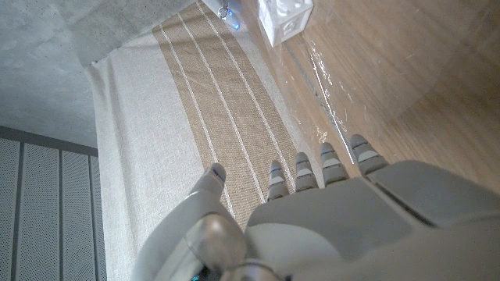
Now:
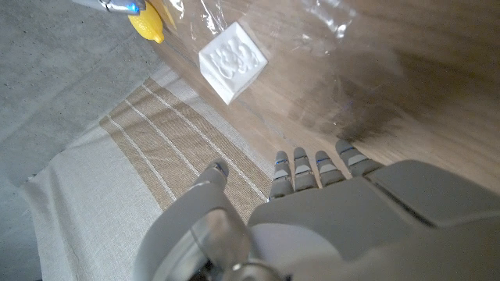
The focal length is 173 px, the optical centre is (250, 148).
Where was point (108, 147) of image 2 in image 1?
[156, 57]
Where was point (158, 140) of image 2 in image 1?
[199, 65]
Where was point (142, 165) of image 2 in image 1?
[182, 82]
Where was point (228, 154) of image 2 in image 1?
[258, 100]
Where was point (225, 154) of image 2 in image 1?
[256, 98]
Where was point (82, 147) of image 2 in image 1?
[135, 49]
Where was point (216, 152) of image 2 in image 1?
[248, 94]
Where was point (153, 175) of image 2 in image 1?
[189, 94]
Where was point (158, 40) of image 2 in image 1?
out of view
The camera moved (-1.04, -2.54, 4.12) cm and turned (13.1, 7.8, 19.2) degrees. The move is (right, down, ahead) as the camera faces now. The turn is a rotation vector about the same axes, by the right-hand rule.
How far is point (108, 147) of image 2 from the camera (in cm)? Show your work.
Same point in image 1: (156, 57)
Lens distortion: small, but non-square pixels can throw off triangulation
Estimated depth ~ 75.1 cm
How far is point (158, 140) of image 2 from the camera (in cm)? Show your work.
Same point in image 1: (199, 65)
Lens distortion: small, but non-square pixels can throw off triangulation
Estimated depth ~ 69.3 cm
